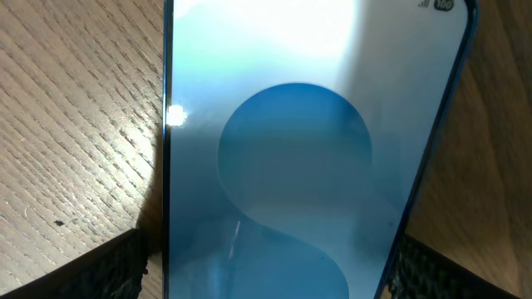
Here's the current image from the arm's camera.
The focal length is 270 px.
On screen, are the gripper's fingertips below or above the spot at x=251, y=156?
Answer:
Below.
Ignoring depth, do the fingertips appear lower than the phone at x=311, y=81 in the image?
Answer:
Yes.
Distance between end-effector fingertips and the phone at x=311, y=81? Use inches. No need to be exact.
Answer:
Roughly 2 inches.
